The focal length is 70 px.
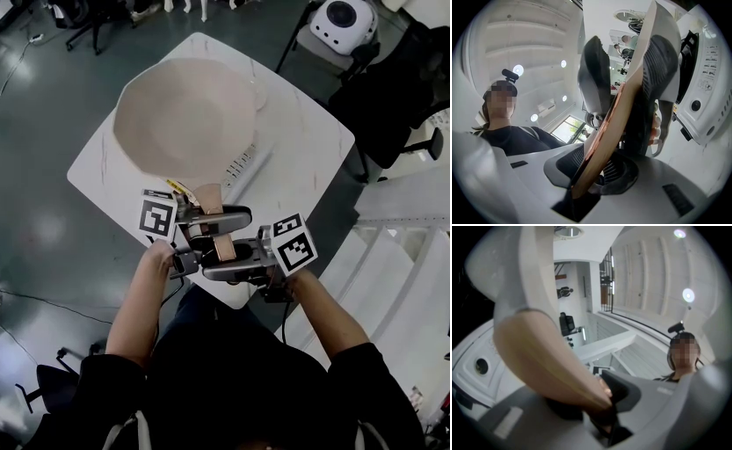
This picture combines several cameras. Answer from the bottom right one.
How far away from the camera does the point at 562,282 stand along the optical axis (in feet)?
8.962

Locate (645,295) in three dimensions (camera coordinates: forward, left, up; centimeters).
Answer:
(326.4, -352.5, 286.8)

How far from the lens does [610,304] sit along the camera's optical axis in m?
3.731

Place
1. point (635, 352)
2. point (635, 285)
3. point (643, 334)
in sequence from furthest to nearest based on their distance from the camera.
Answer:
point (635, 285) > point (635, 352) > point (643, 334)

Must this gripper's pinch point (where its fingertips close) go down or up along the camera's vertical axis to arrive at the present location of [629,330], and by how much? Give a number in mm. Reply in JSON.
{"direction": "up", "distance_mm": 242}

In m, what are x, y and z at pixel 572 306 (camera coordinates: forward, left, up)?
(3.638, 1.207, 1.872)

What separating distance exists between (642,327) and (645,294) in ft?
12.946

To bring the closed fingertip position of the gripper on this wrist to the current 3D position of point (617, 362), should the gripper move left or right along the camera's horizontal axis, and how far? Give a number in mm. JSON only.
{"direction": "right", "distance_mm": 409}

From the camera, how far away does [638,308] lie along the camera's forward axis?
4.155 m

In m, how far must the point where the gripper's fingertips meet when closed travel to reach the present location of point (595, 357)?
1.040

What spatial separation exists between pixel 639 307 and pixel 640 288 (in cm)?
140.6

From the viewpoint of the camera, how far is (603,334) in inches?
129.16

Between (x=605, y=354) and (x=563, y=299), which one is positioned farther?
(x=563, y=299)

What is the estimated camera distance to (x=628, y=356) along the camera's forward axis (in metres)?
2.100

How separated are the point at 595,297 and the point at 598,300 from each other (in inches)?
8.53

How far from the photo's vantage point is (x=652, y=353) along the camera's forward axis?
42.58 inches

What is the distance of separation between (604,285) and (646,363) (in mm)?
3901

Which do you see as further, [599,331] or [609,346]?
[599,331]

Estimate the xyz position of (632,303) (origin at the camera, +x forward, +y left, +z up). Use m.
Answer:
(4.462, -3.144, 2.744)

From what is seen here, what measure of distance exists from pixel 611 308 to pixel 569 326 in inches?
126.16

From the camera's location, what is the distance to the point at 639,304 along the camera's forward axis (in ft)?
12.749

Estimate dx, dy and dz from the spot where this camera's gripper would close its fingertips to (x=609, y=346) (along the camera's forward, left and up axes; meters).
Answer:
(1.007, -0.288, -0.090)

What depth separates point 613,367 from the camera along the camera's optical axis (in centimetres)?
119.7

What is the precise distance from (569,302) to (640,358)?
13.858ft

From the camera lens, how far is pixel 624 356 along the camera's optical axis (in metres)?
2.343

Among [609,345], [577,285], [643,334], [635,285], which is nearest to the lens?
[609,345]

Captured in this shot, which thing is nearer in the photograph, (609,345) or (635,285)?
(609,345)
